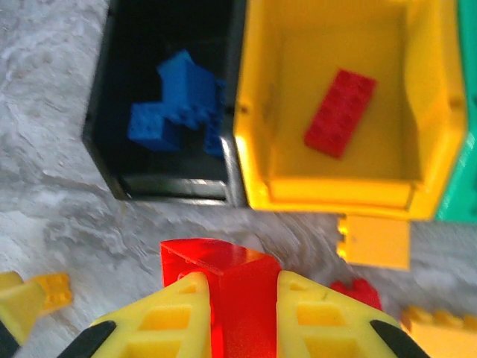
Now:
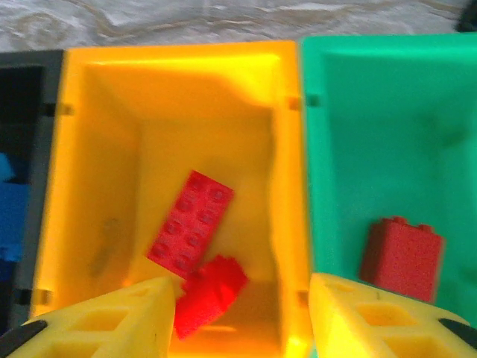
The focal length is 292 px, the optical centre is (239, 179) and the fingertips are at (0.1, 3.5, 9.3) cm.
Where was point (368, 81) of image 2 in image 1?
out of view
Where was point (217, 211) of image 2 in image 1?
[363, 98]
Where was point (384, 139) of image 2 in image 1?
out of view
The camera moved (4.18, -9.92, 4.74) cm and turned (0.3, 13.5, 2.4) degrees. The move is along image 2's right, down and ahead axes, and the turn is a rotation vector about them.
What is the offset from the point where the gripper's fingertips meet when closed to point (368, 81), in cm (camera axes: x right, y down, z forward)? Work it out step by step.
In image 1: out of view, so can't triangulate
Depth: about 16.5 cm
Right of the camera = (x - centre x) * depth / focal length = (368 - 239) * 16.5 / 292 = 7.3 cm
Down from the camera = (y - centre y) * depth / focal length = (81 - 179) * 16.5 / 292 = -5.5 cm
Offset = (right, down, depth) - fingertips = (7.3, -5.5, 16.5) - (0.1, 3.5, 9.3) = (7.2, -9.0, 7.2) cm
Between the fingers? no
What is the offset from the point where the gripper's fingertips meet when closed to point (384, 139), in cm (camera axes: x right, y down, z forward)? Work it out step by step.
In image 1: out of view, so can't triangulate
Depth: about 20.8 cm
Right of the camera = (x - centre x) * depth / focal length = (384 - 239) * 20.8 / 292 = 10.3 cm
Down from the camera = (y - centre y) * depth / focal length = (139 - 179) * 20.8 / 292 = -2.8 cm
Offset = (right, down, depth) - fingertips = (10.3, -2.8, 20.8) - (0.1, 3.5, 9.3) = (10.2, -6.3, 11.5) cm
Between the fingers? no
